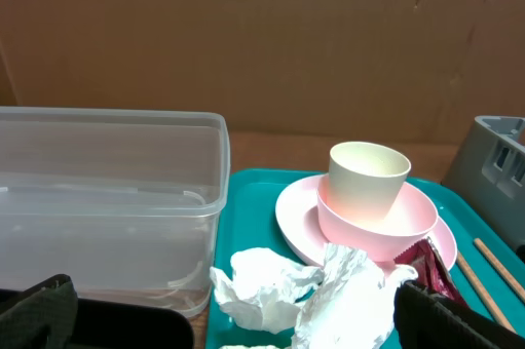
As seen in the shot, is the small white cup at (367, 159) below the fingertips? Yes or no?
No.
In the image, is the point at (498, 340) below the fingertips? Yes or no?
Yes.
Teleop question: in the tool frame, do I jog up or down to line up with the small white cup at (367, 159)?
You'd move down.
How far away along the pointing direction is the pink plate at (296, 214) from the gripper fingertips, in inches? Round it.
The pink plate at (296, 214) is 10in ahead.
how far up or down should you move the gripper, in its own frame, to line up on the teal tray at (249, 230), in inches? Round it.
The gripper's vertical error to the teal tray at (249, 230), expressed in its own frame, is 6in down.
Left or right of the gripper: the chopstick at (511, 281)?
The chopstick at (511, 281)? right.
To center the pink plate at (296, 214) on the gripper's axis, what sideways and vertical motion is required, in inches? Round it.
The gripper should go 3in to the right and 5in down.
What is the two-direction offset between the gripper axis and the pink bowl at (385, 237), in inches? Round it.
To line the gripper up with the pink bowl at (385, 237) in its own frame, it should move 5in to the right and 4in down.
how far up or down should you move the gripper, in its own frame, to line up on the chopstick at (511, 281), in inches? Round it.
The TCP, moving up or down in the gripper's own frame to center on the chopstick at (511, 281), needs to go 6in down.
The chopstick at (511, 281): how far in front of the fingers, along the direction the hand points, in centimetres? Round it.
Still 17cm.
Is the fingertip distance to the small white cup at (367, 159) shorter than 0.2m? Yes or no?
no
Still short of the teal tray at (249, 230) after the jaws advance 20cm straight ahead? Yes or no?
yes
